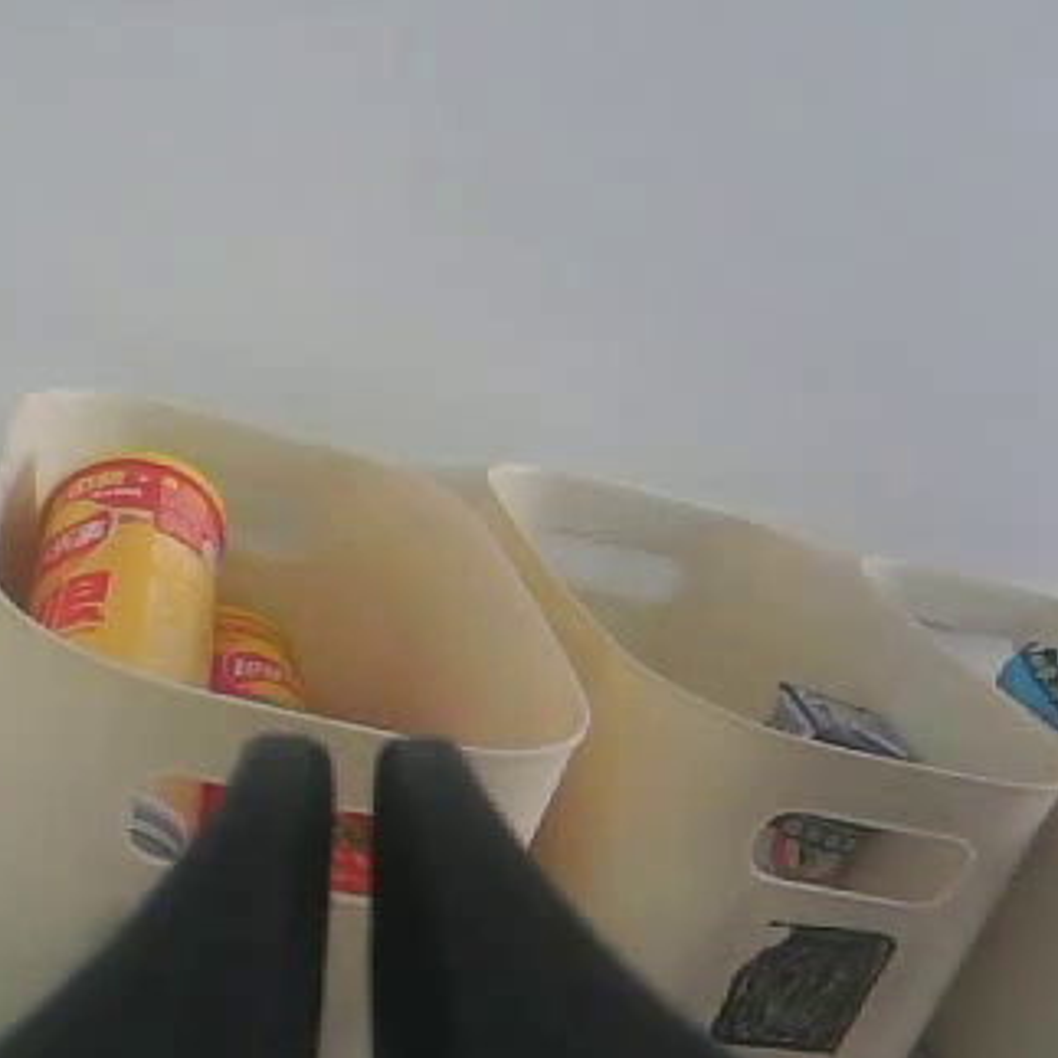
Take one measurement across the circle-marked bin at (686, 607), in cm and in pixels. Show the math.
Actual span ≈ 20.8 cm
Opposite edges: (509, 553), (959, 959)
Apparent span = √((959 - 509)² + (959 - 553)²) = 606 px
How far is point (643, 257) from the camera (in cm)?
68.1
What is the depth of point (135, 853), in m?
0.419
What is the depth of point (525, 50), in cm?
63.9
